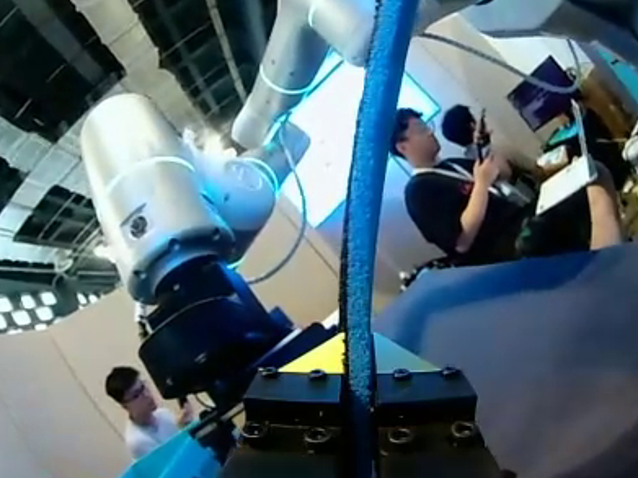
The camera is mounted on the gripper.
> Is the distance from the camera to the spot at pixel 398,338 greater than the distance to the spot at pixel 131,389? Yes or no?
No.
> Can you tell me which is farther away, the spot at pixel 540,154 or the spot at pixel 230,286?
The spot at pixel 540,154.
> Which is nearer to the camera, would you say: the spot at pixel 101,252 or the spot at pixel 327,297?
The spot at pixel 327,297.
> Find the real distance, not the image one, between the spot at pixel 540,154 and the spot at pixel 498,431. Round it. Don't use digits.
Two hundred fifty-seven centimetres.
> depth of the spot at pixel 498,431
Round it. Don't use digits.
Twenty-five centimetres.
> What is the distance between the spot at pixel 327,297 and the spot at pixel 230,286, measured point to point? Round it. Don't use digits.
Two hundred fifteen centimetres.
